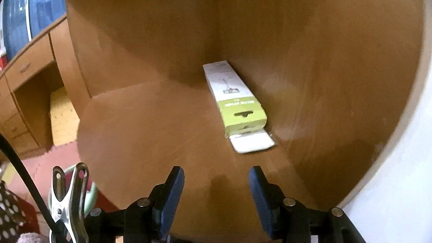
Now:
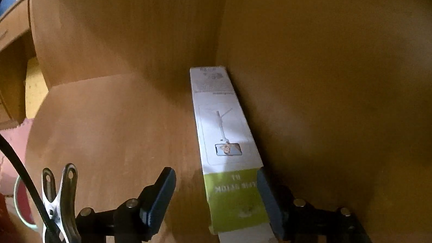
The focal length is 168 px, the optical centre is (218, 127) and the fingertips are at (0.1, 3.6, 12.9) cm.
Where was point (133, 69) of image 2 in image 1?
[160, 73]
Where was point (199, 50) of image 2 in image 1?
[208, 53]
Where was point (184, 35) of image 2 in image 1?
[195, 43]
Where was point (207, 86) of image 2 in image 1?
[215, 69]
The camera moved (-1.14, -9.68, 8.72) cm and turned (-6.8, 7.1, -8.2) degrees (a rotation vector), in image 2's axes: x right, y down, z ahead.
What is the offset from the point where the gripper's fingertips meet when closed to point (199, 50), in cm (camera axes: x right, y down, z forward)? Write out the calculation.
In image 1: (208, 53)
Lens distortion: small
Corrected for the turn = (208, 53) rotated by (6.8, -7.1, 8.2) degrees = (199, 24)
Parallax in y = 24 - 50 = -26 px
Pixels from centre = 24 - 127 = -103 px
Depth = (focal length × move down - pixels from centre × move ahead) / parallax = (168 × (-9.68) - (-103) × 8.72) / (-26) = (-1626.24 - (-898.16)) / (-26) = -728.08 / (-26) = 28.0 cm
Right of the camera ≈ -3.5 cm
Down from the camera ≈ -13.9 cm
From the fingertips = (right, down, depth) - fingertips = (-3.5, -13.9, 28.0) - (0.1, 3.6, 12.9) = (-3.6, -17.5, 15.1) cm
Between the fingers? no
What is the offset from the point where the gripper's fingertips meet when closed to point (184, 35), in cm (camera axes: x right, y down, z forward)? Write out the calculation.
In image 1: (195, 43)
Lens distortion: large, but it mostly cancels out here
Corrected for the turn = (195, 43) rotated by (6.8, -7.1, 8.2) degrees = (186, 10)
Parallax in y = 10 - 35 = -25 px
Pixels from centre = 10 - 127 = -117 px
Depth = (focal length × move down - pixels from centre × move ahead) / parallax = (168 × (-9.68) - (-117) × 8.72) / (-25) = (-1626.24 - (-1020.24)) / (-25) = -606 / (-25) = 24.2 cm
Right of the camera ≈ -5.6 cm
Down from the camera ≈ -15.0 cm
From the fingertips = (right, down, depth) - fingertips = (-5.6, -15.0, 24.2) - (0.1, 3.6, 12.9) = (-5.7, -18.6, 11.3) cm
Between the fingers? no
